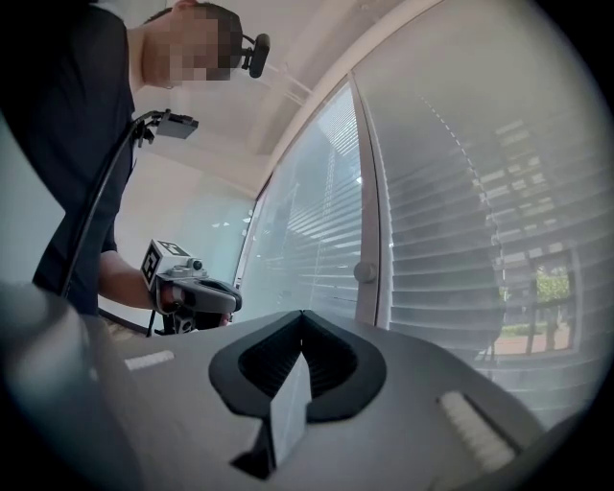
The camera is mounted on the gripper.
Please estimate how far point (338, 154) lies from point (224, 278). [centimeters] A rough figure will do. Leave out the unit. 187
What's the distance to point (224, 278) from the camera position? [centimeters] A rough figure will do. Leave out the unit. 169
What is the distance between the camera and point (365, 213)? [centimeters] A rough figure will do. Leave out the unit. 23
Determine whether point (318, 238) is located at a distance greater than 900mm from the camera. no
